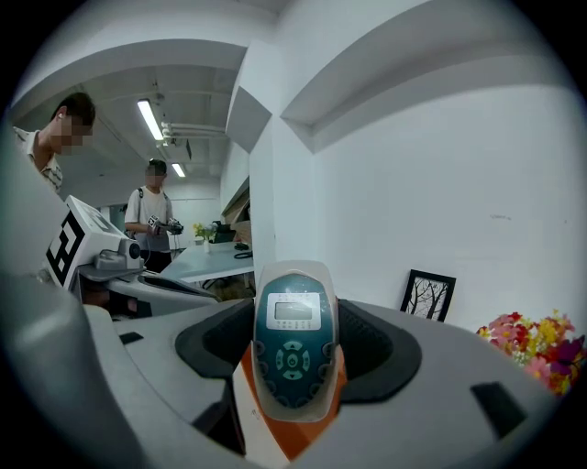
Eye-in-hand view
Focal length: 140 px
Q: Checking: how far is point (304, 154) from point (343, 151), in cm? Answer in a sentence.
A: The distance of point (304, 154) from point (343, 151) is about 17.7 centimeters.
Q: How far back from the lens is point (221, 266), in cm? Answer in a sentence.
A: Point (221, 266) sits 84.3 centimeters from the camera.
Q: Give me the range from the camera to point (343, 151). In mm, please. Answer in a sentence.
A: The camera sees point (343, 151) at a depth of 432 millimeters.
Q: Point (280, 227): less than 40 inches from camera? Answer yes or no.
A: yes
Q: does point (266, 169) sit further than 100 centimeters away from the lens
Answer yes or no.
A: no
